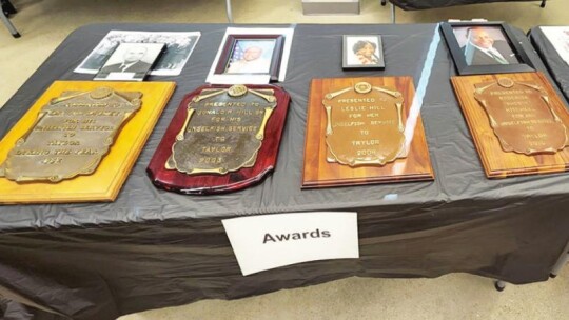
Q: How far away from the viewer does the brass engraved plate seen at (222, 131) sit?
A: 1.25 meters.
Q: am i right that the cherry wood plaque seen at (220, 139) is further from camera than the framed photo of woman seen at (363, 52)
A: no
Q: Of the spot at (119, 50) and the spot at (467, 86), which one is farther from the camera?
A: I'd go with the spot at (119, 50).
